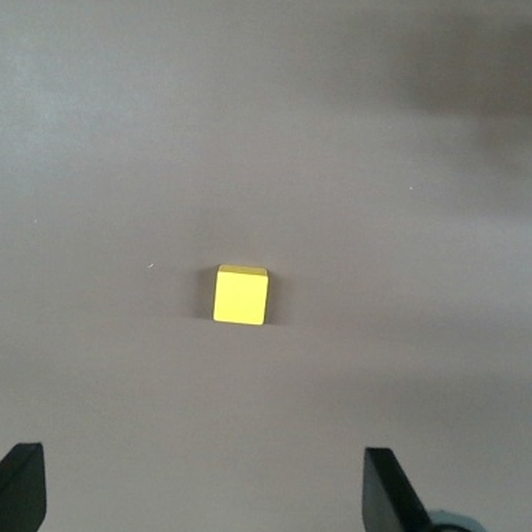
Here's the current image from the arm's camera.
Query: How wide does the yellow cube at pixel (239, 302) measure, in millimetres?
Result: Close to 50 mm.
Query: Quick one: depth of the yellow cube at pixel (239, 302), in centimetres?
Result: Close to 53.7 cm.
